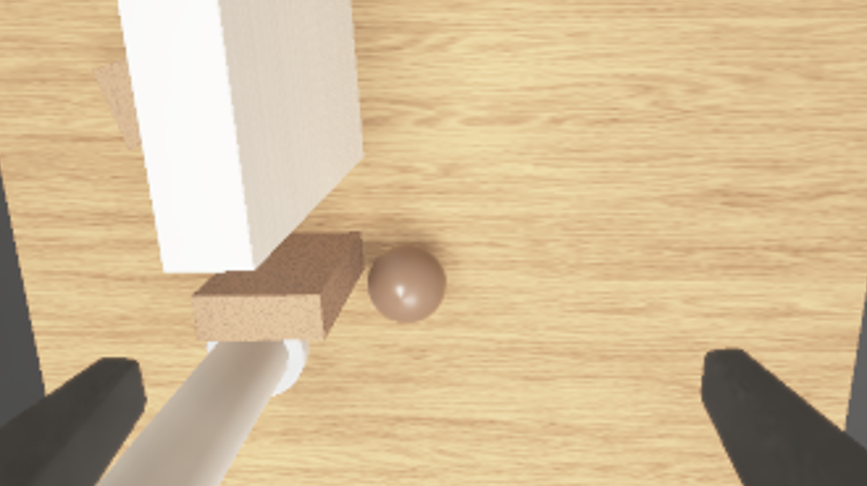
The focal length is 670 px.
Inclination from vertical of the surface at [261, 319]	90 degrees
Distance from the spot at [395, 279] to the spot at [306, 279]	7.5 cm
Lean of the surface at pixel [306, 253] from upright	0 degrees
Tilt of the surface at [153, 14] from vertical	90 degrees
